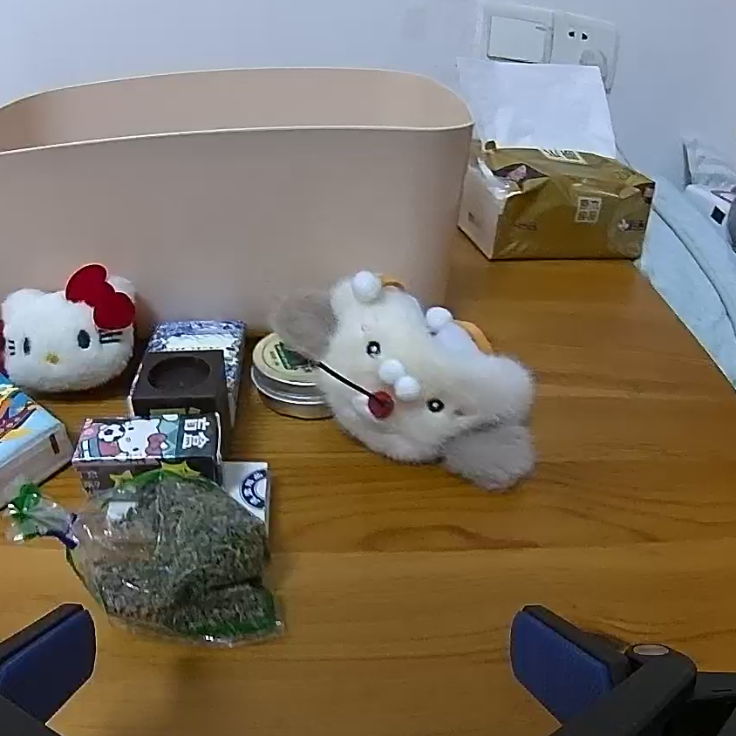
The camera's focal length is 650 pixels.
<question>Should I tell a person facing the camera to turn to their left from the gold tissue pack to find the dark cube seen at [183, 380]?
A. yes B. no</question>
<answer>B</answer>
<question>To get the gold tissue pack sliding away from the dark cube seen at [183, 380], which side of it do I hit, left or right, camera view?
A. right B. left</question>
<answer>B</answer>
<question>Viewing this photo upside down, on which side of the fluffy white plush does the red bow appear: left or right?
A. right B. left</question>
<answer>A</answer>
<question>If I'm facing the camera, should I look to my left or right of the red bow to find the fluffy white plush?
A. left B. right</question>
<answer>A</answer>
